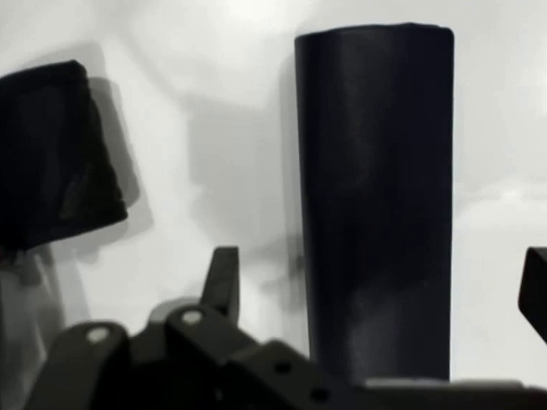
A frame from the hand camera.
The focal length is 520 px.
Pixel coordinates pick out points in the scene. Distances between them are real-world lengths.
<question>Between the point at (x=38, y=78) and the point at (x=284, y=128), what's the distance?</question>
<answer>9.9 centimeters</answer>
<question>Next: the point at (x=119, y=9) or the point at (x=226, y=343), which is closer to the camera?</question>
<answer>the point at (x=226, y=343)</answer>
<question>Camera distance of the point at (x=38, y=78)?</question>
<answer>19.8 centimeters</answer>
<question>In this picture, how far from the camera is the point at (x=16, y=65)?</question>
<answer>23.6 centimeters</answer>
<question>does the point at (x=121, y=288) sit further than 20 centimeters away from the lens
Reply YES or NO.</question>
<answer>YES</answer>
